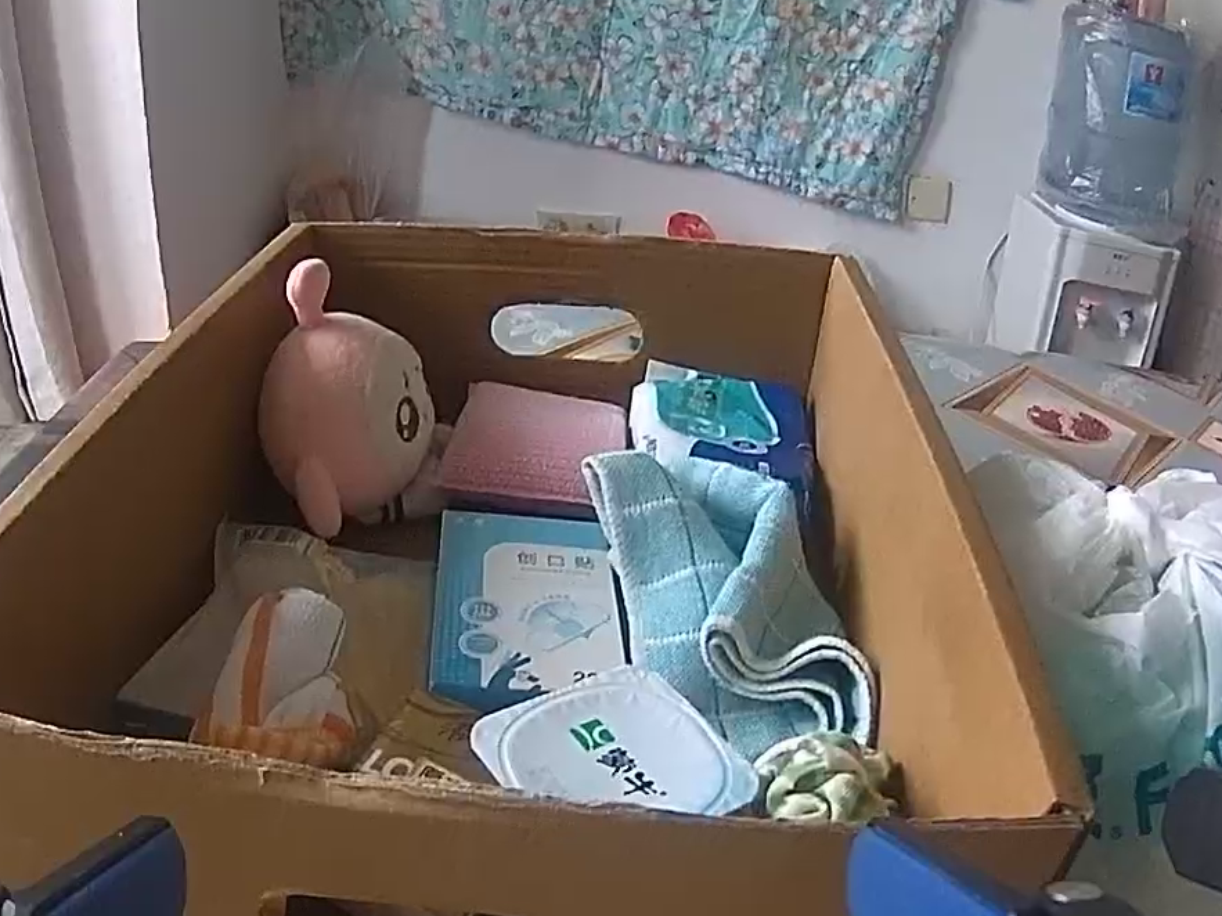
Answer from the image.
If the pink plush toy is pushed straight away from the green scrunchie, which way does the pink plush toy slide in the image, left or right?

Left

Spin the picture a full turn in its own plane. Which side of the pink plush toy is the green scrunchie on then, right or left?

Right

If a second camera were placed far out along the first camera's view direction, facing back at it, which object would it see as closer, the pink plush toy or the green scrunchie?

The pink plush toy

